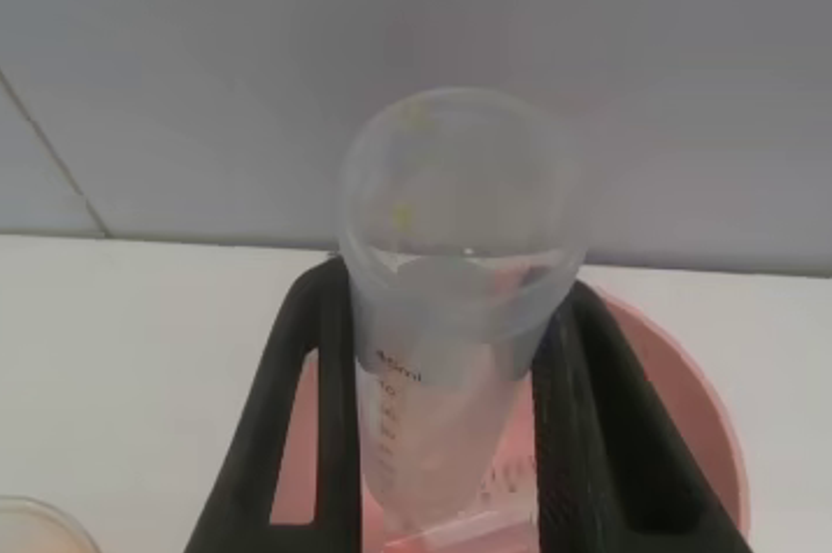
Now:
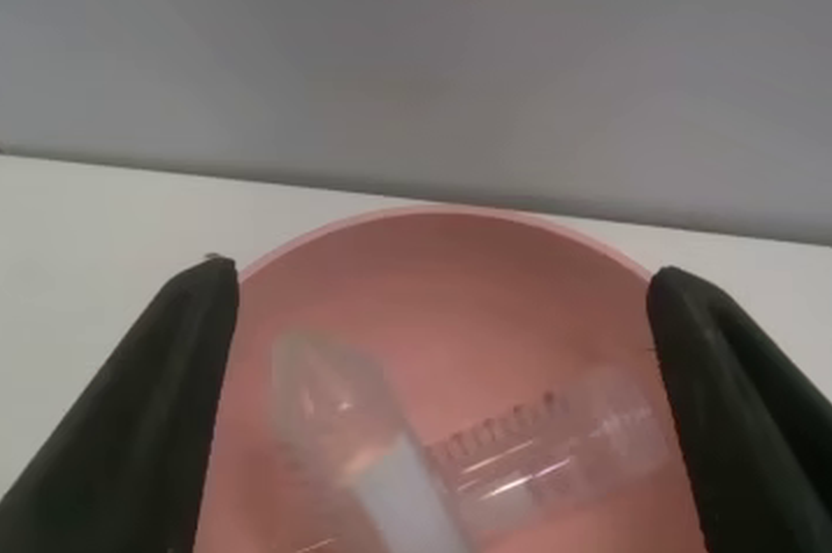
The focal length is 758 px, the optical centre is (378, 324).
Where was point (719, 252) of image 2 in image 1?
[719, 288]
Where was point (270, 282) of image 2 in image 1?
hidden
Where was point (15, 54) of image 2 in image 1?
[128, 160]
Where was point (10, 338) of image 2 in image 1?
[129, 386]
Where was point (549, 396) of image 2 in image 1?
hidden
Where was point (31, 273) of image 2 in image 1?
[142, 333]
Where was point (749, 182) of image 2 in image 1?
[735, 229]
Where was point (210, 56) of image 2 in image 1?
[282, 154]
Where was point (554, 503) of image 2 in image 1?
hidden
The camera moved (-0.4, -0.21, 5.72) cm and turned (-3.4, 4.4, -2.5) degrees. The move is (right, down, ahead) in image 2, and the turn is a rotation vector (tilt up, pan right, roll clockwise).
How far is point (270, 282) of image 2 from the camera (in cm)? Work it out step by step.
In image 1: hidden, so can't triangulate
Depth ~ 20.4 cm
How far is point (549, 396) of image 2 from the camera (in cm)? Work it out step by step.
In image 1: hidden, so can't triangulate
Depth ~ 23.0 cm
